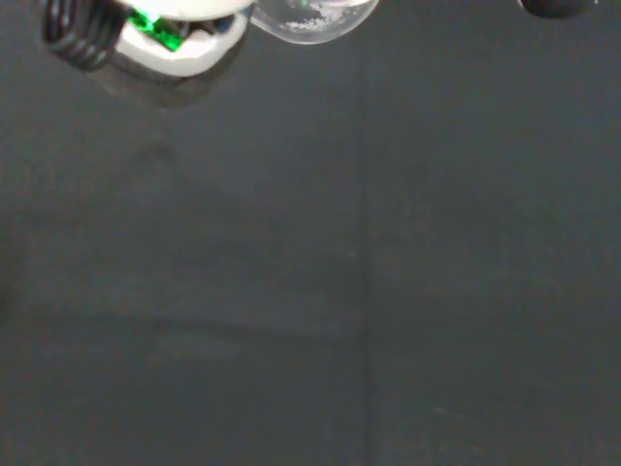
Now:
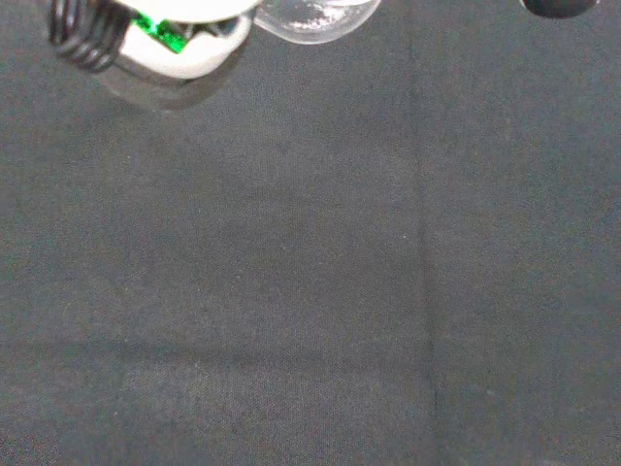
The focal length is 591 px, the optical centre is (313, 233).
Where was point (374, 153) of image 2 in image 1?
[332, 192]
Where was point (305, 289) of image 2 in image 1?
[281, 285]
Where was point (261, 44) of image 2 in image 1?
[254, 107]
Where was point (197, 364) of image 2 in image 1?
[205, 332]
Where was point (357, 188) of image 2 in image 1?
[320, 216]
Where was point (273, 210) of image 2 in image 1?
[260, 228]
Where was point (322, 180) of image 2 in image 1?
[295, 209]
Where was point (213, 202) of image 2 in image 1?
[218, 219]
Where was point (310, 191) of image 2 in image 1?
[287, 216]
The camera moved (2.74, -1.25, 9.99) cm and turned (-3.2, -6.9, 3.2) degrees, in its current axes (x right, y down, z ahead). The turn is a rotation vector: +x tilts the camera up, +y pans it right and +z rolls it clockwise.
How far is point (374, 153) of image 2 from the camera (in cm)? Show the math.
Same point in image 1: (332, 192)
Lens distortion: small
With the camera's turn undone = (332, 192) rotated by (3.2, 6.9, -3.2) degrees = (401, 155)
Parallax in x = 401 − 374 = 27 px
Pixels from centre = 401 − 313 = 88 px
Depth = (focal length × move right − pixels from centre × move ahead) ÷ parallax = (591 × 2.74 − 88 × 9.99) ÷ 27 = (1619.34 − 879.12) ÷ 27 = 740.22 ÷ 27 = 27.4 cm
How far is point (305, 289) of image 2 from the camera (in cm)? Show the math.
Same point in image 1: (281, 285)
Lens distortion: small
With the camera's turn undone = (281, 285) rotated by (3.2, 6.9, -3.2) degrees = (354, 252)
Parallax in x = 354 − 305 = 49 px
Pixels from centre = 354 − 313 = 41 px
Depth = (focal length × move right − pixels from centre × move ahead) ÷ parallax = (591 × 2.74 − 41 × 9.99) ÷ 49 = (1619.34 − 409.59) ÷ 49 = 1209.75 ÷ 49 = 24.7 cm
